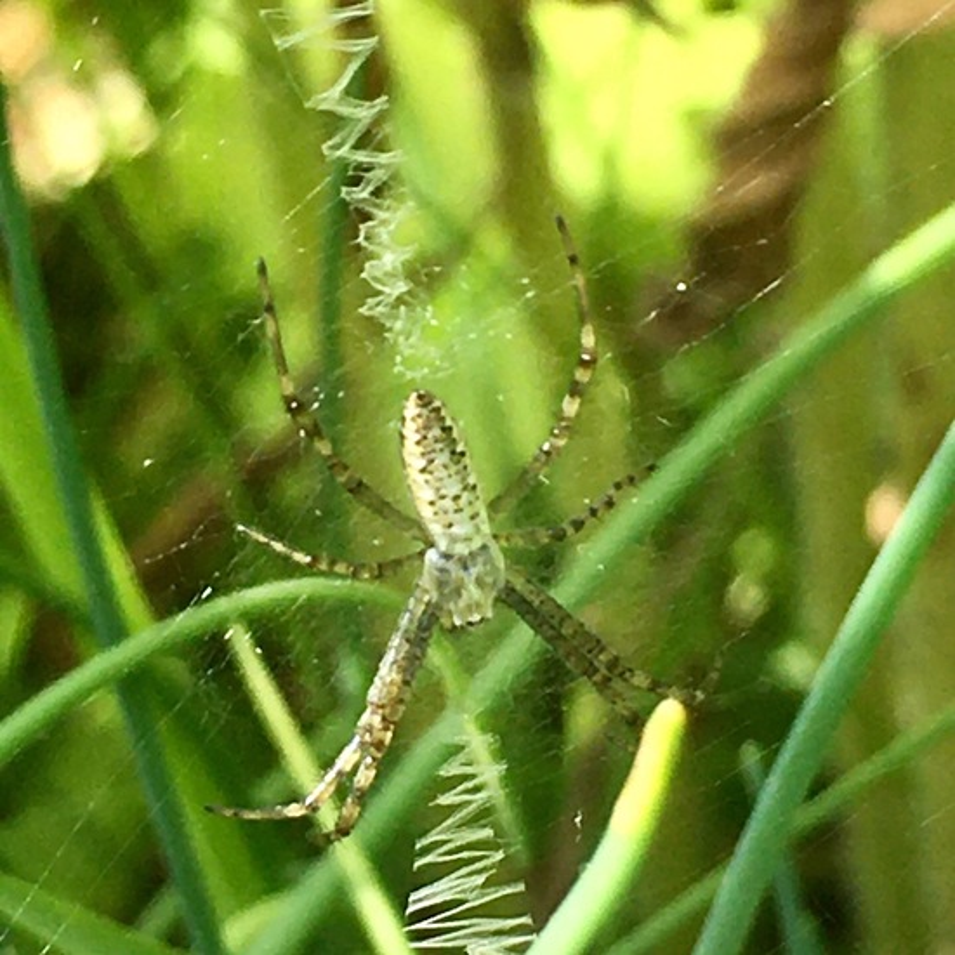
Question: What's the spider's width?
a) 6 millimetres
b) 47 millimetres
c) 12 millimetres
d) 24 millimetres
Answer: d

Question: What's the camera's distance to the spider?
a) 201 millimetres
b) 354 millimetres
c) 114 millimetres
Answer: c

